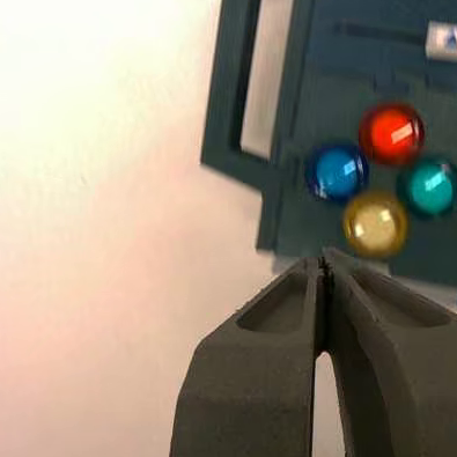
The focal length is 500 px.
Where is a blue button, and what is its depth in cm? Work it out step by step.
Pixel: (338, 164)
Opposite edges: (307, 172), (367, 172)
Span in the image = 367 - 307 = 60 px
Actual span: about 3.0 cm
Distance = focal length * actual span / span in the image = 500 * 3.0 / 60 = 25.0 cm
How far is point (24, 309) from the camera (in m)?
0.39
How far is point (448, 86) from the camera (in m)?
0.24
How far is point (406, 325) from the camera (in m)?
0.09
